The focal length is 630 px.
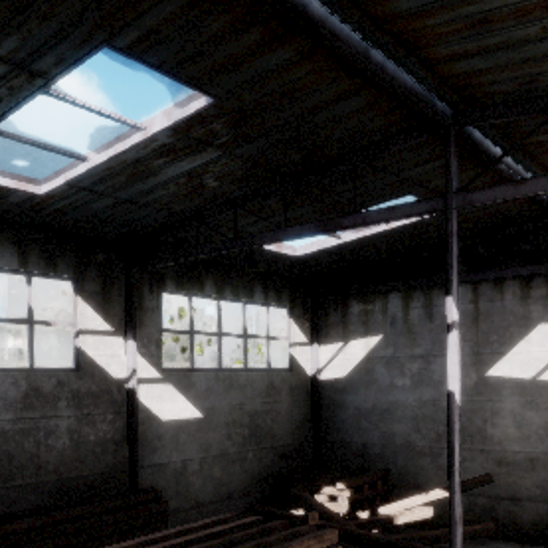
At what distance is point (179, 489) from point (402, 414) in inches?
286

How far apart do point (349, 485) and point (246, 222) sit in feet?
24.6

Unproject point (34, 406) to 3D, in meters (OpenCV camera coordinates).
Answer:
(-4.98, 2.81, 12.79)

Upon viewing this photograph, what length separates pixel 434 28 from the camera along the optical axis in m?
8.13

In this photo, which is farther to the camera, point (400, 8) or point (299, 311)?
point (299, 311)

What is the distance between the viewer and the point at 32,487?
1243 centimetres

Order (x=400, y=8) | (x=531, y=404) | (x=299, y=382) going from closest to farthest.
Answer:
(x=400, y=8) < (x=531, y=404) < (x=299, y=382)

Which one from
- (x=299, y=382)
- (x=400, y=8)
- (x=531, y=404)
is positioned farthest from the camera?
(x=299, y=382)

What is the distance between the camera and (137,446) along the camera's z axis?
14.4 metres

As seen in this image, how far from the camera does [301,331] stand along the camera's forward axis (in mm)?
20686

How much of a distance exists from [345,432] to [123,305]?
28.9 ft

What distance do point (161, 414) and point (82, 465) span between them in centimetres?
258

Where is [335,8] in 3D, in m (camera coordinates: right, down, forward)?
(0.68, -2.86, 7.82)

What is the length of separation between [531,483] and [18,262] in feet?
45.3

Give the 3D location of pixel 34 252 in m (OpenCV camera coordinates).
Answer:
(-4.99, -0.34, 13.41)

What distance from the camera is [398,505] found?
14314 mm

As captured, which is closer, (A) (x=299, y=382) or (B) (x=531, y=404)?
(B) (x=531, y=404)

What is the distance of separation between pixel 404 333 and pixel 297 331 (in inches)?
135

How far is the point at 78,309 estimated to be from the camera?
14.1 metres

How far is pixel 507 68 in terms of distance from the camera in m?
9.04

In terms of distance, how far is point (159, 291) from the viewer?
52.5ft

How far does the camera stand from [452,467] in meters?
9.66
